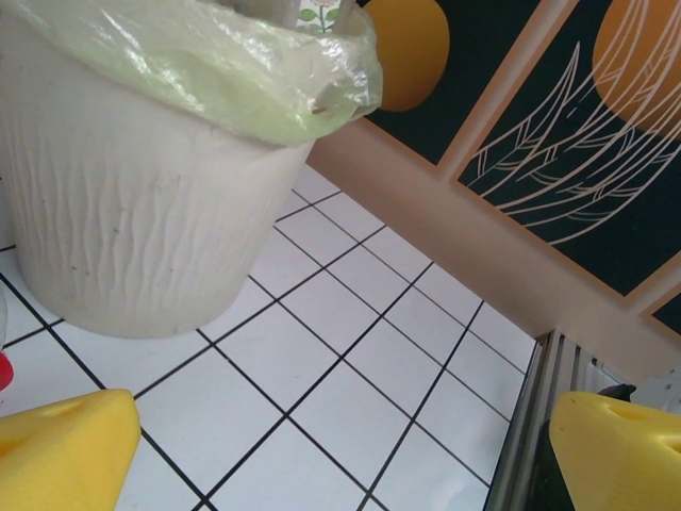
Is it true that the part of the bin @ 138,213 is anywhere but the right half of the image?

yes

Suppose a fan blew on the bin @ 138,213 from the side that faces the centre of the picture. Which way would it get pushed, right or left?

left

